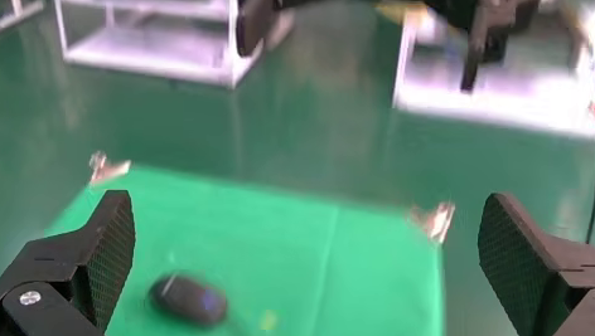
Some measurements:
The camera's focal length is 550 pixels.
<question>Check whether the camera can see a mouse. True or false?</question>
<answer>true</answer>
